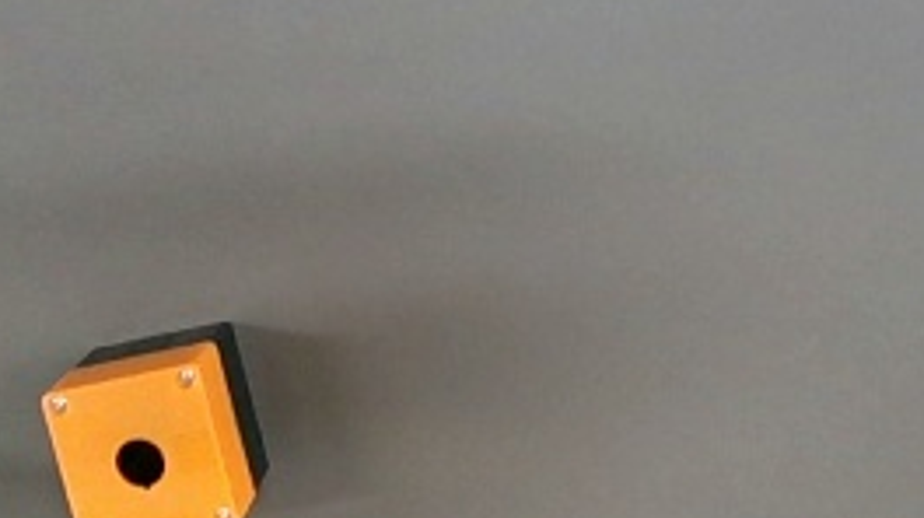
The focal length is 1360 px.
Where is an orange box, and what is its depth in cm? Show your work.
Location: (152, 425)
Edges: (61, 468), (254, 417)
Apparent size = √((254 − 61)² + (468 − 417)²) = 200 px
Physical size ≈ 8.6 cm
Depth = focal length × physical size ÷ apparent size = 1360 × 8.6 ÷ 200 = 58.5 cm
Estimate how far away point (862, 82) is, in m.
0.619
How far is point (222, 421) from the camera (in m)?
0.597
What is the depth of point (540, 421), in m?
0.643
